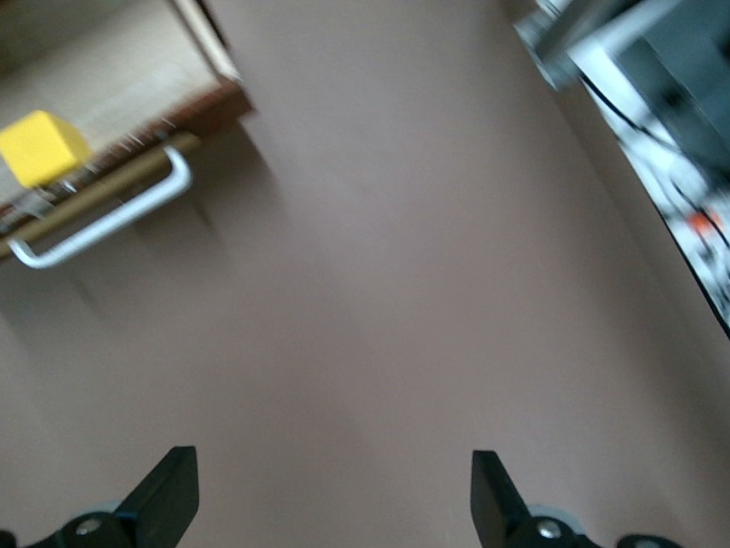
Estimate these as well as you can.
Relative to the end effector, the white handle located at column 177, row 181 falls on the left.
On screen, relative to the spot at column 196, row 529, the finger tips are higher.
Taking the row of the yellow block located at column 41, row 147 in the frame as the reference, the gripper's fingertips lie below it.
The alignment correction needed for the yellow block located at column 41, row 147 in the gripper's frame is 26.2 cm left and 15.3 cm up.
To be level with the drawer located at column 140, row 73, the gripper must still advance 30.5 cm.
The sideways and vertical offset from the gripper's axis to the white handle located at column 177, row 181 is 15.4 cm left and 12.7 cm up.
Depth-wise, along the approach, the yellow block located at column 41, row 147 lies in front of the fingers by 24.5 cm.
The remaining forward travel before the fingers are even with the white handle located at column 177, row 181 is 25.9 cm.
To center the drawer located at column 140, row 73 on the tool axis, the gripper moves 20.3 cm left and 23.3 cm up.
